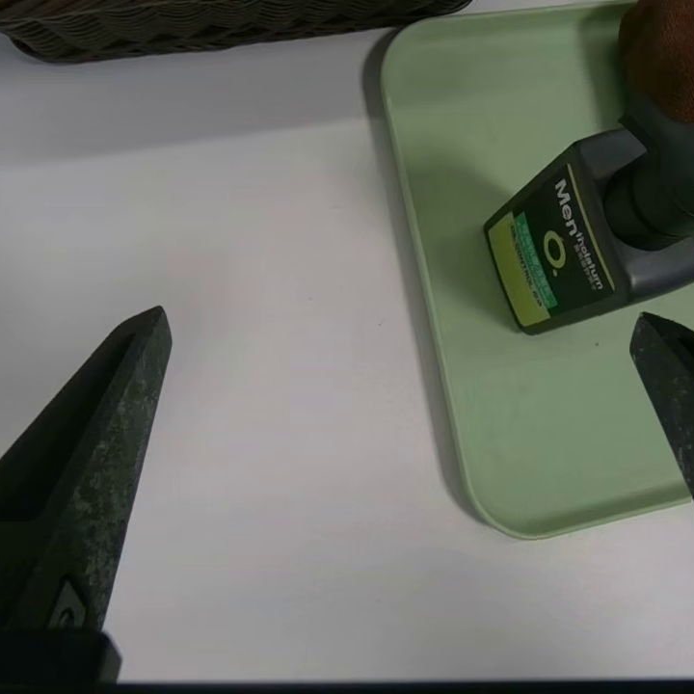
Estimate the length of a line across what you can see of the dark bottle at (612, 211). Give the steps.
Actual span ≈ 6.3 cm
Opposite edges: (567, 150), (671, 290)
Span in the image = sqrt((671 - 567)^2 + (290 - 150)^2) = 174 px
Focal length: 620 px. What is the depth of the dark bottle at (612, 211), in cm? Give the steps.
Depth = focal length * actual span / span in the image = 620 * 6.3 / 174 = 22.4 cm
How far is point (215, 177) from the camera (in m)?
0.310
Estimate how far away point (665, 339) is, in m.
0.113
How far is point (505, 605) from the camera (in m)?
0.302
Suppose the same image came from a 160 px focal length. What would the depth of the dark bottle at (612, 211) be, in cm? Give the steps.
Depth = focal length * actual span / span in the image = 160 * 6.3 / 174 = 5.8 cm
